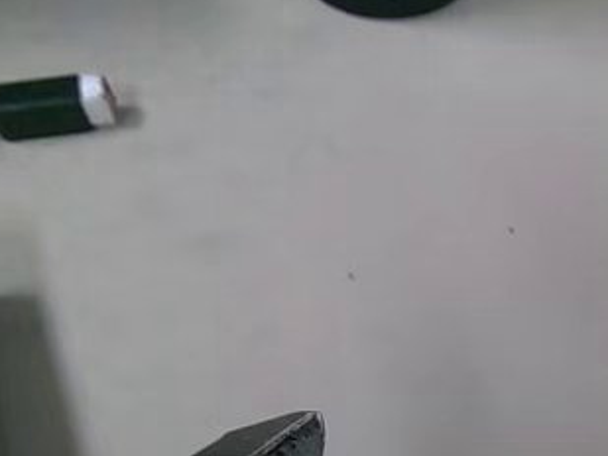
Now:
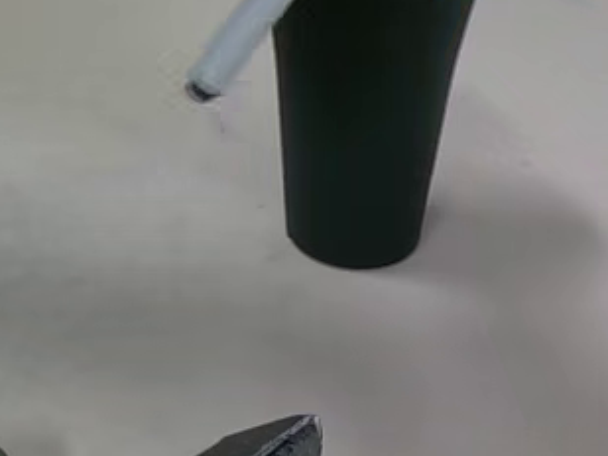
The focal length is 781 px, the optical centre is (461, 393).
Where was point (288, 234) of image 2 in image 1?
out of view
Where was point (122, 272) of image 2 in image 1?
[97, 25]
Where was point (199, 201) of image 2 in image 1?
out of view
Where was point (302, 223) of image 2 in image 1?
out of view
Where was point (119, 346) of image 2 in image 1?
[97, 116]
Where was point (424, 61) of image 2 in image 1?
out of view
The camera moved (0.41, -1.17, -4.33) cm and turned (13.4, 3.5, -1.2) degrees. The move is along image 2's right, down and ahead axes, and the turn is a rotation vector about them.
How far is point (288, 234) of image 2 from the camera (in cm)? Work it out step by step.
Same point in image 1: out of view, so can't triangulate
Estimated depth: about 30.9 cm
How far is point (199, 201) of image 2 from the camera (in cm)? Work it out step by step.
Same point in image 1: out of view, so can't triangulate
Estimated depth: about 32.0 cm
